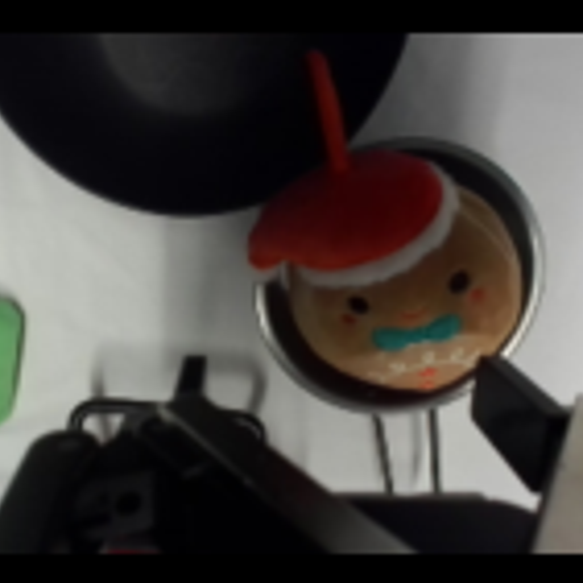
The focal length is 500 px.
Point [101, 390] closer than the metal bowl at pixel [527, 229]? No.
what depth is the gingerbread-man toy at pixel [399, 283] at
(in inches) 7.1 inches.
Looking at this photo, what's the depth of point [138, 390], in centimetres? 28.3 centimetres.
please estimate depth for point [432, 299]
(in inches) 7.1 inches.
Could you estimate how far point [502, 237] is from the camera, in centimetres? 18.9 centimetres.
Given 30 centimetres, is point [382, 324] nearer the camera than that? Yes.
